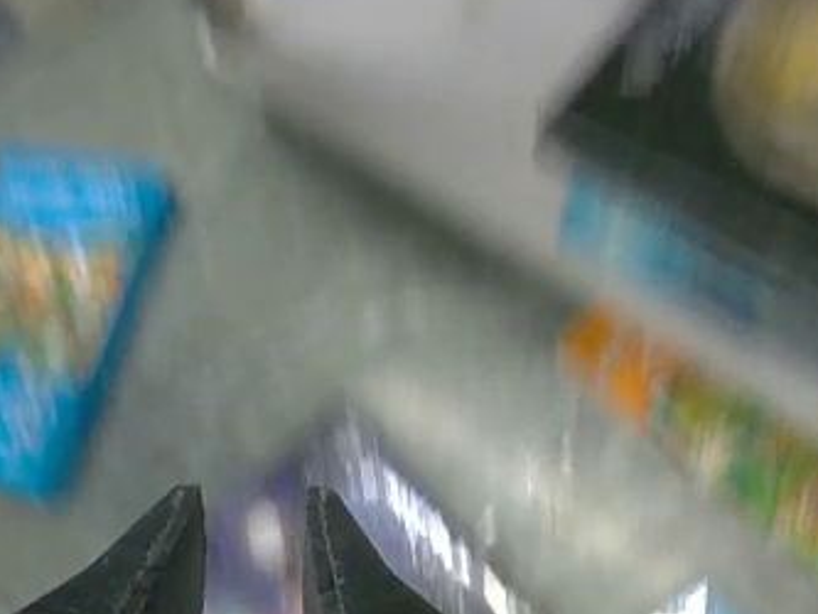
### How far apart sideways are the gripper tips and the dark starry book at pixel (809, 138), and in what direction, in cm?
15.9 cm right, more or less.

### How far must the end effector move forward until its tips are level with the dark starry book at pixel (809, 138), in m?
Roughly 0.159 m ahead of the tips.

